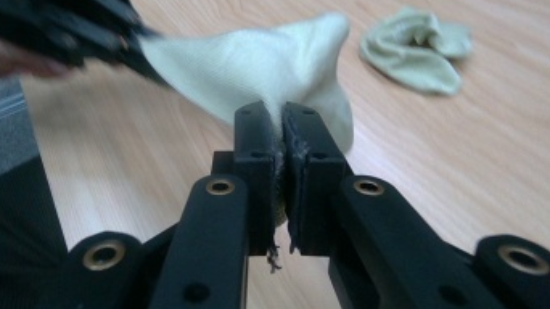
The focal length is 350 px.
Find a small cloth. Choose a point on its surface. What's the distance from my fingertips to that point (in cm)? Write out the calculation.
Where the fingertips would meet: at (266, 137), depth ≈ 11.2 cm
Small cloth: at (410, 44), depth ≈ 30.8 cm
Forward = object depth − fingertip depth = 30.8 − 11.2 = 19.6 cm
Right of the fingertips ≈ 14.3 cm
Down from the fingertips ≈ -7.1 cm
Distance = √(forward² + right² + down²) = √(19.6² + 14.3² + (-7.1)²) = 25.3 cm
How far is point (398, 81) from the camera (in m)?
0.306
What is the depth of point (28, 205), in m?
0.298
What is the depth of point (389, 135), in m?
0.272
